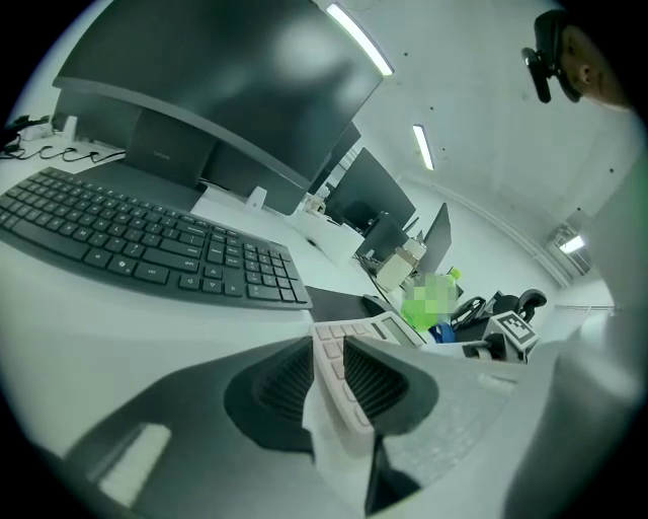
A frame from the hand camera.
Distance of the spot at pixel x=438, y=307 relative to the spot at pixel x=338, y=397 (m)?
0.354 m.
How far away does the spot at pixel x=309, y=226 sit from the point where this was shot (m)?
0.409 m.
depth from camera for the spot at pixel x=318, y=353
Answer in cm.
13.0 cm.
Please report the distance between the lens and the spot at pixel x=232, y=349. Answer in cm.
9.6 cm.
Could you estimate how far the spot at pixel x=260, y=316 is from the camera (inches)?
5.4 in.
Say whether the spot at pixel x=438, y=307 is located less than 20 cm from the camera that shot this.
Nope.
